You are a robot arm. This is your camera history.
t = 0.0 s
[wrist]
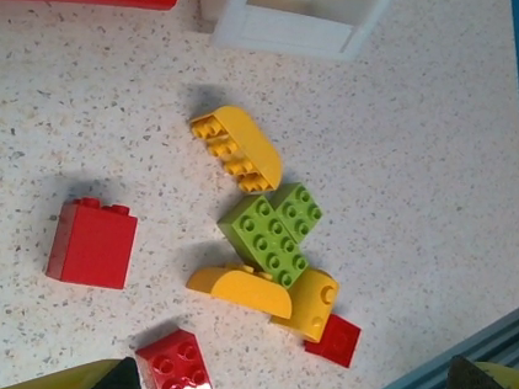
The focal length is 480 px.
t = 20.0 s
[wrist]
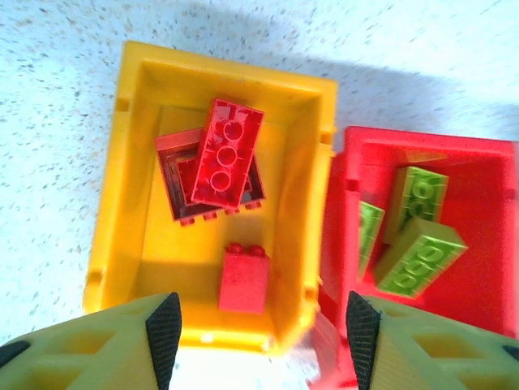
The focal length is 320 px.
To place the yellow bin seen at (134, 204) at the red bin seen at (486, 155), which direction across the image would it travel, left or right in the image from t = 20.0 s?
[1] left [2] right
2

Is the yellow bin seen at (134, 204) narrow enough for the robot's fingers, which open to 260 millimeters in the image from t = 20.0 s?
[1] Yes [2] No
1

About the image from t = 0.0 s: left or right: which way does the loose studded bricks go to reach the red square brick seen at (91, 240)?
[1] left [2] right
1

